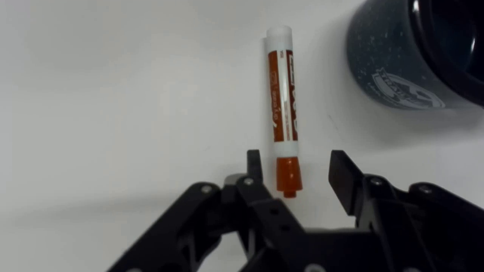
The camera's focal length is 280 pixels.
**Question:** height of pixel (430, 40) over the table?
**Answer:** ~9.1 cm

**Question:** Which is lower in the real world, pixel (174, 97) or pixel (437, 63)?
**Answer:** Pixel (174, 97)

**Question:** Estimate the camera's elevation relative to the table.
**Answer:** ~21.3 cm

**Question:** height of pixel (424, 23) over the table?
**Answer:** ~9.1 cm

